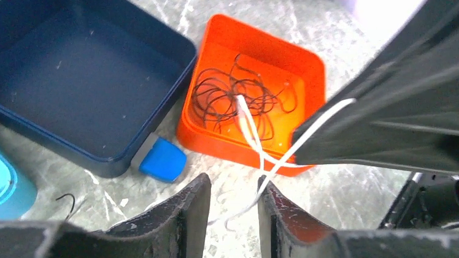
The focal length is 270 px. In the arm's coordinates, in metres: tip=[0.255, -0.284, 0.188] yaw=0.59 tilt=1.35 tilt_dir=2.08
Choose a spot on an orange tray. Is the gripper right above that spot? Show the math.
Orange tray: at (283, 62)
Where the gripper would land: (181, 227)
Gap right in the picture ≈ 0.128 m
Gap up in the picture ≈ 0.263 m
Picture right, in the arm's axes = (cos(yaw), sin(yaw)) = (cos(0.59), sin(0.59)) = (0.831, 0.556)
Picture up, in the arm's axes = (-sin(yaw), cos(yaw)) = (-0.556, 0.831)
Move = gap right × picture right + gap up × picture up = 0.128 × (0.831, 0.556) + 0.263 × (-0.556, 0.831) = (-0.040, 0.290) m
Target = tip + move = (0.255, -0.284) + (-0.040, 0.290) = (0.215, 0.006) m
Length of the move = √((-0.040)² + 0.290²) = 0.293 m
Lined up (within 0.02 m)? 0.293 ≥ 0.02, so no
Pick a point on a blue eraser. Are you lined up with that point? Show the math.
Blue eraser: at (164, 162)
Where the gripper would land: (181, 227)
Gap right in the picture ≈ -0.031 m
Gap up in the picture ≈ 0.065 m
Picture right, in the arm's axes = (cos(yaw), sin(yaw)) = (cos(0.59), sin(0.59)) = (0.831, 0.556)
Picture up, in the arm's axes = (-sin(yaw), cos(yaw)) = (-0.556, 0.831)
Move = gap right × picture right + gap up × picture up = -0.031 × (0.831, 0.556) + 0.065 × (-0.556, 0.831) = (-0.062, 0.037) m
Target = tip + move = (0.255, -0.284) + (-0.062, 0.037) = (0.193, -0.247) m
Length of the move = √((-0.062)² + 0.037²) = 0.072 m
Lined up (within 0.02 m)? 0.072 ≥ 0.02, so no
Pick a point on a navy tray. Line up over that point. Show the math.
Navy tray: at (90, 64)
Where the gripper would land: (181, 227)
Gap right in the picture ≈ -0.136 m
Gap up in the picture ≈ 0.184 m
Picture right, in the arm's axes = (cos(yaw), sin(yaw)) = (cos(0.59), sin(0.59)) = (0.831, 0.556)
Picture up, in the arm's axes = (-sin(yaw), cos(yaw)) = (-0.556, 0.831)
Move = gap right × picture right + gap up × picture up = -0.136 × (0.831, 0.556) + 0.184 × (-0.556, 0.831) = (-0.215, 0.077) m
Target = tip + move = (0.255, -0.284) + (-0.215, 0.077) = (0.040, -0.207) m
Length of the move = √((-0.215)² + 0.077²) = 0.228 m
Already lined up (within 0.02 m)? 0.228 ≥ 0.02, so no
